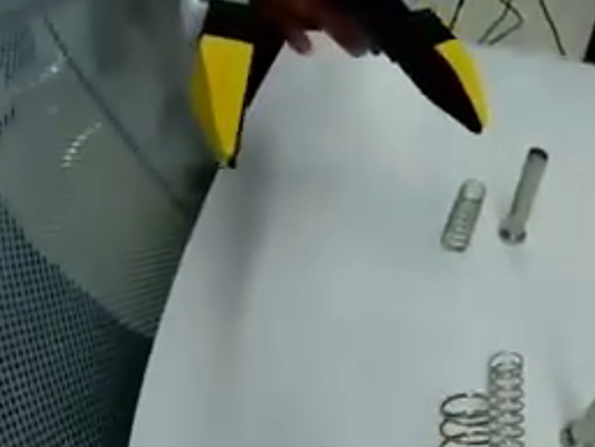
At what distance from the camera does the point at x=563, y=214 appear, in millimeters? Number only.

280

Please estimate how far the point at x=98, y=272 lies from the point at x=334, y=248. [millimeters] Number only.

133

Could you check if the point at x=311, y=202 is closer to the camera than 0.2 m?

No

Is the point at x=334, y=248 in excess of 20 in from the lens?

No

